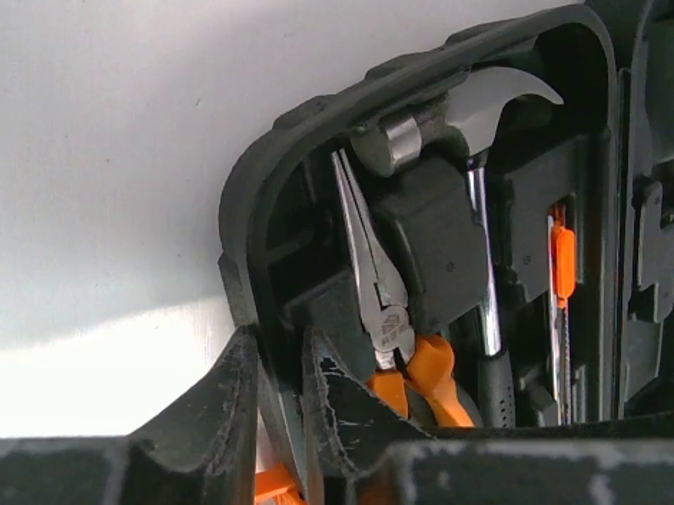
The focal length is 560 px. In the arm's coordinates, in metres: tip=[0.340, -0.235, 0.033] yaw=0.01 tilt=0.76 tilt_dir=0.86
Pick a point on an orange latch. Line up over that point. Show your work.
Orange latch: at (276, 485)
Spot straight below the gripper: (280, 342)
Error right in the picture ≈ -0.001 m
Error up in the picture ≈ -0.048 m
Picture right, in the arm's axes = (cos(yaw), sin(yaw)) = (cos(0.01), sin(0.01)) = (1.000, 0.010)
Picture up, in the arm's axes = (-sin(yaw), cos(yaw)) = (-0.010, 1.000)
Move = error right * picture right + error up * picture up = -0.001 * (1.000, 0.010) + (-0.048) * (-0.010, 1.000) = (-0.001, -0.048) m
Goal = tip + move = (0.340, -0.235) + (-0.001, -0.048) = (0.339, -0.283) m
Length of the move = sqrt((-0.001)^2 + (-0.048)^2) = 0.048 m
Lined up before the move (within 0.02 m)? 0.048 >= 0.02, so no
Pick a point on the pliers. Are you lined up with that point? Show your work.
Pliers: at (417, 361)
Spot straight below the gripper: (280, 342)
Error right in the picture ≈ 0.048 m
Error up in the picture ≈ -0.018 m
Picture right, in the arm's axes = (cos(yaw), sin(yaw)) = (cos(0.01), sin(0.01)) = (1.000, 0.010)
Picture up, in the arm's axes = (-sin(yaw), cos(yaw)) = (-0.010, 1.000)
Move = error right * picture right + error up * picture up = 0.048 * (1.000, 0.010) + (-0.018) * (-0.010, 1.000) = (0.048, -0.018) m
Goal = tip + move = (0.340, -0.235) + (0.048, -0.018) = (0.388, -0.253) m
Length of the move = sqrt(0.048^2 + (-0.018)^2) = 0.051 m
Lined up (within 0.02 m)? 0.051 >= 0.02, so no
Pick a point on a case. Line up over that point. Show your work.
Case: at (654, 329)
Spot straight below the gripper: (280, 342)
Error right in the picture ≈ 0.209 m
Error up in the picture ≈ -0.049 m (measured in the arm's xy plane; from this camera angle, the point appears above the landing spot)
Picture right, in the arm's axes = (cos(yaw), sin(yaw)) = (cos(0.01), sin(0.01)) = (1.000, 0.010)
Picture up, in the arm's axes = (-sin(yaw), cos(yaw)) = (-0.010, 1.000)
Move = error right * picture right + error up * picture up = 0.209 * (1.000, 0.010) + (-0.049) * (-0.010, 1.000) = (0.209, -0.047) m
Goal = tip + move = (0.340, -0.235) + (0.209, -0.047) = (0.549, -0.282) m
Length of the move = sqrt(0.209^2 + (-0.047)^2) = 0.214 m
Lined up before the move (within 0.02 m)? 0.214 >= 0.02, so no
